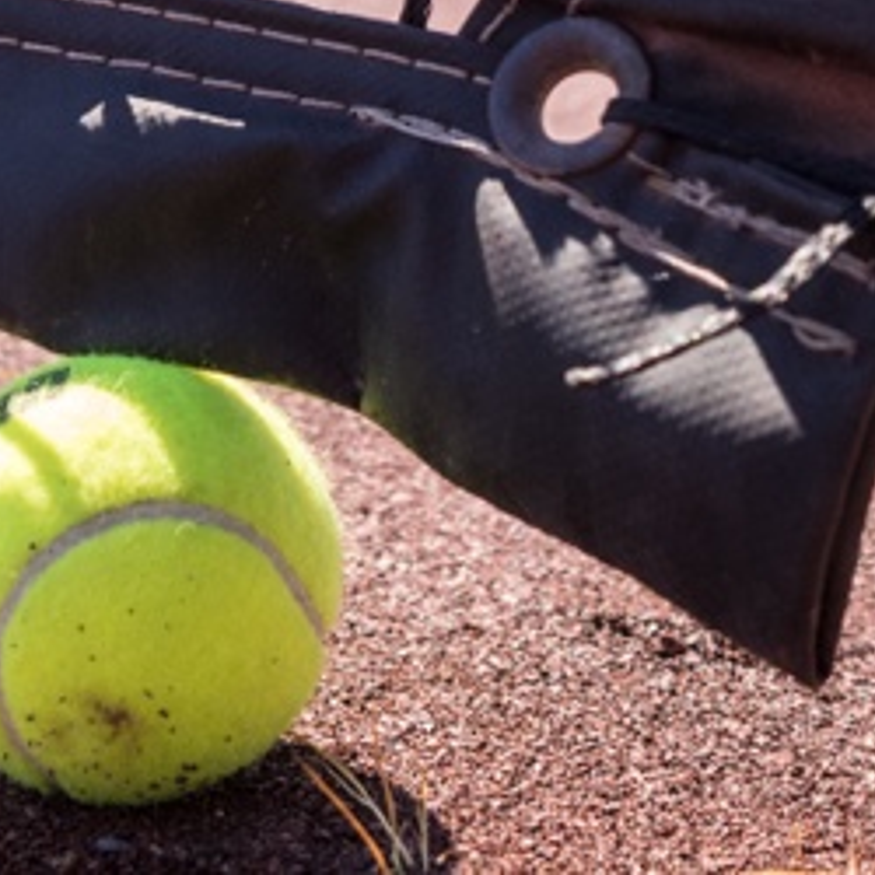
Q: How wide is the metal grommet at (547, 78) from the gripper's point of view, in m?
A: 0.025
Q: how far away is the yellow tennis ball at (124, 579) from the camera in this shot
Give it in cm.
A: 55.5
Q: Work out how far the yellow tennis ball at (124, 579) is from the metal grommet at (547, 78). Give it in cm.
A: 9.9
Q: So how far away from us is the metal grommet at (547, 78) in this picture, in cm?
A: 54.7
